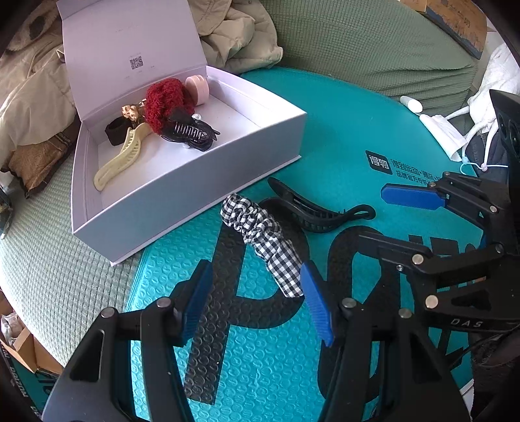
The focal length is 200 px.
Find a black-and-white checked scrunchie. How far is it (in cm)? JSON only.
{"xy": [265, 241], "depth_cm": 14.5}
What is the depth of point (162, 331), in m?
0.057
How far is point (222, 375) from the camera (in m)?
0.107
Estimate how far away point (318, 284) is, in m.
0.092
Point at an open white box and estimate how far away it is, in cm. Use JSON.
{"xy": [201, 181], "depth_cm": 15.3}
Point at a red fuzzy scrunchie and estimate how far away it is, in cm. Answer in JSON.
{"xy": [164, 101], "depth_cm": 19.6}
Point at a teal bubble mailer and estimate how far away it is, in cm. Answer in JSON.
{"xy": [341, 136], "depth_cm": 26.0}
